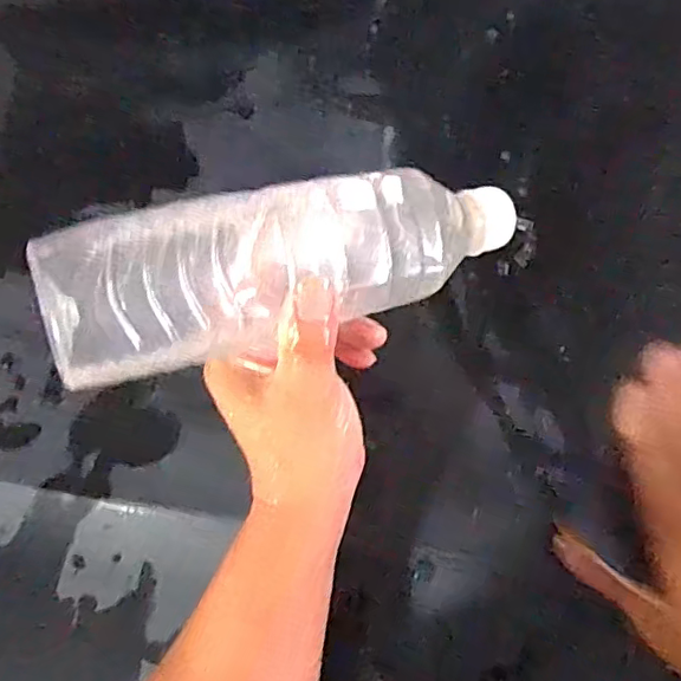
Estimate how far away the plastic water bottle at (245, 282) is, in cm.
29.4
